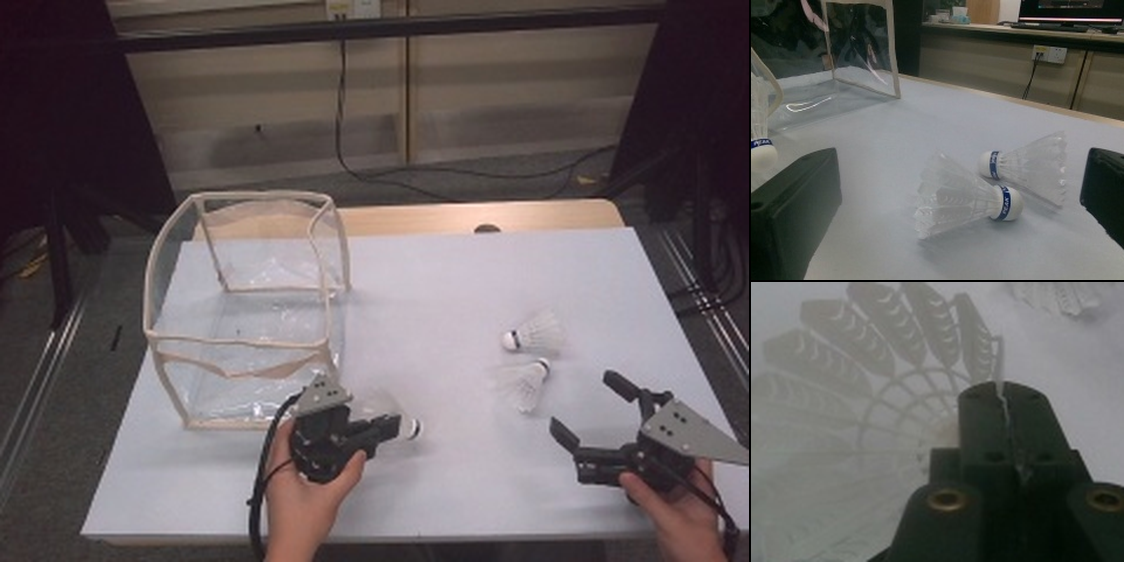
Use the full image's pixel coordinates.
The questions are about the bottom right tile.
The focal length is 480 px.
<question>Please tell me the depth of the skirt @ (871, 384) as seen from the camera. No need to be exact. Say it as you would aloud.</question>
<answer>one hundred sixty-three millimetres</answer>
<question>How far is the surface at (780, 426) to the skirt @ (871, 384)? No need to be exact. Say it as you would aloud.</question>
<answer>thirty-three millimetres</answer>
<question>Estimate how far from the lens the surface at (1010, 355) is. No need to be exact. Say it as you would aloud.</question>
<answer>two hundred thirty-seven millimetres</answer>
